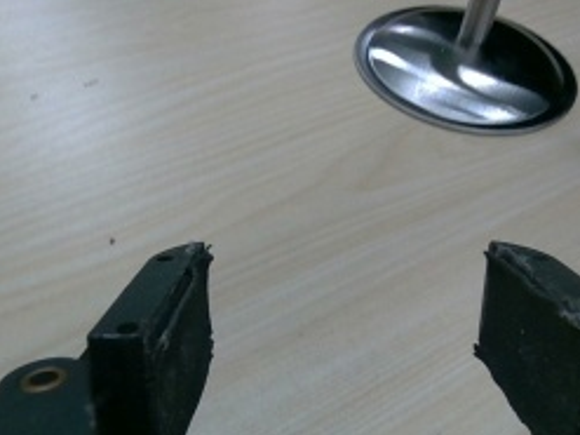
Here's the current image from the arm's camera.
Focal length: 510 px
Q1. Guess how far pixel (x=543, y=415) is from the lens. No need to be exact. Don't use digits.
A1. Eight centimetres.

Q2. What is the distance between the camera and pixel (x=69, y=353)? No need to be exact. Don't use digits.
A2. Twenty-one centimetres.

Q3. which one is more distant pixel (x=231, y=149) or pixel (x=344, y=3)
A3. Pixel (x=344, y=3).

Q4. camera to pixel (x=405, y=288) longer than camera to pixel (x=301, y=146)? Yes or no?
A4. No.

